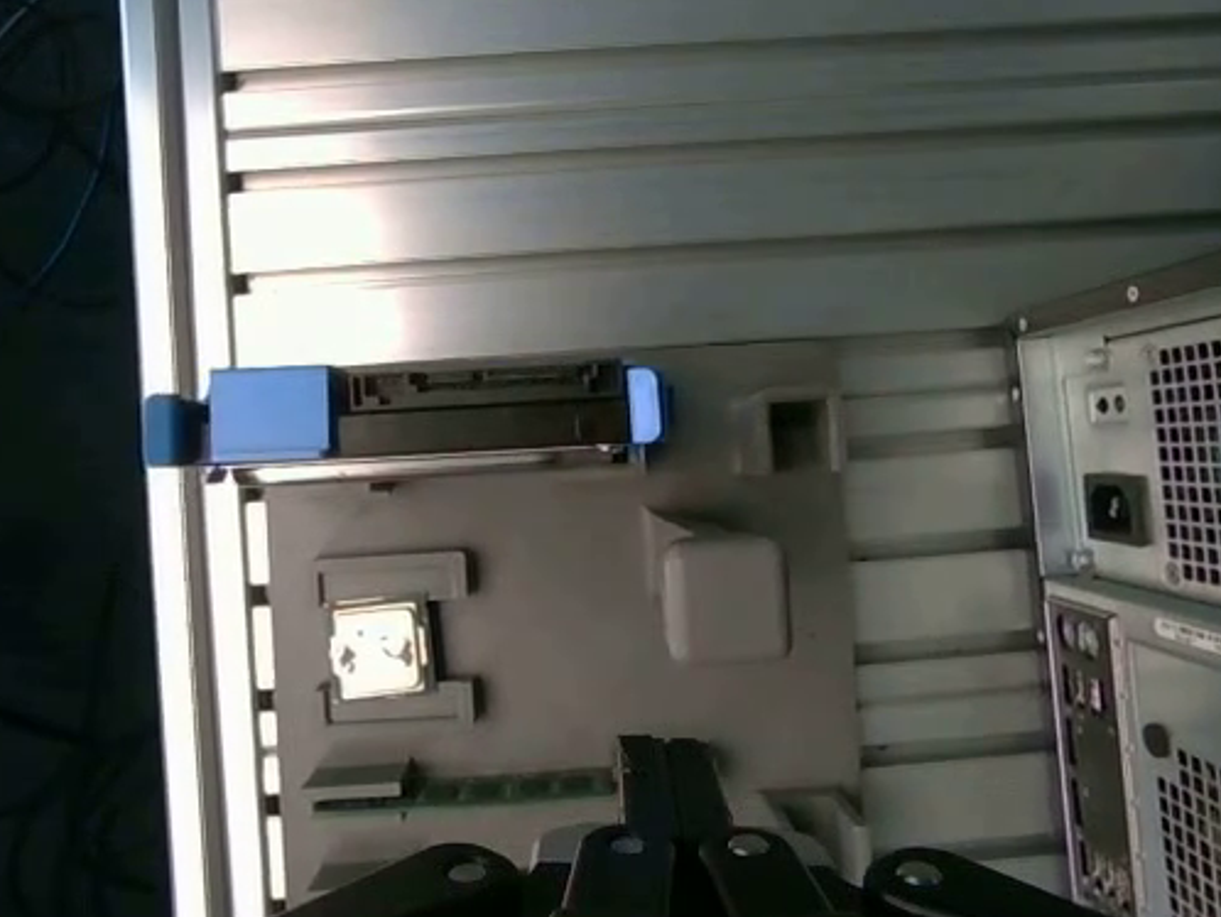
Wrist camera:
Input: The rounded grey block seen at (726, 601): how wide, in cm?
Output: 3.0 centimetres
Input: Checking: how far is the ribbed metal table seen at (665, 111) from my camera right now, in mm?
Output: 378 millimetres
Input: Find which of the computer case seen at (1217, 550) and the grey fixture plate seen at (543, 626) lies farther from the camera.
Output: the grey fixture plate
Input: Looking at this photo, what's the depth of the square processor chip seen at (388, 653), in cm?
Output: 34.9 centimetres
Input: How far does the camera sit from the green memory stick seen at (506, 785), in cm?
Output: 35.2 centimetres
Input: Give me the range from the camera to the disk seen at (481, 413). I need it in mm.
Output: 219 millimetres
